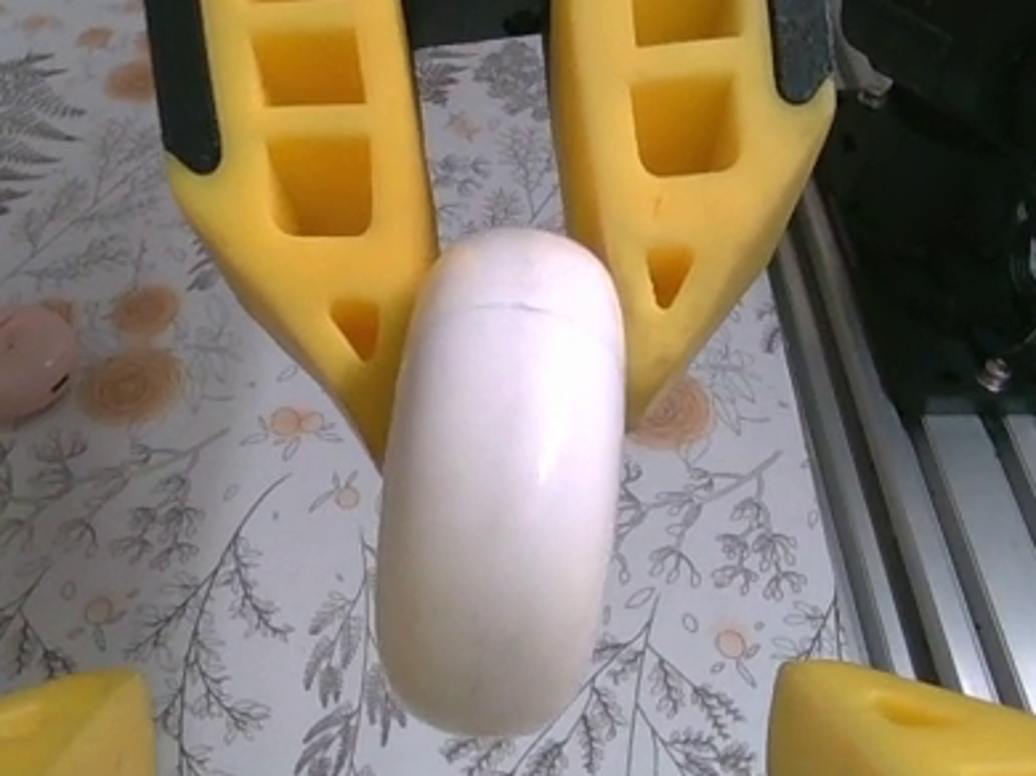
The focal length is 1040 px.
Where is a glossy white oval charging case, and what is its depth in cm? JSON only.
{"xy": [506, 413], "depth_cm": 8.2}
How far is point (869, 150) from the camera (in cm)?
42.0
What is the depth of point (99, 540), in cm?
35.4
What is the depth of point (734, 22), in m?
0.105
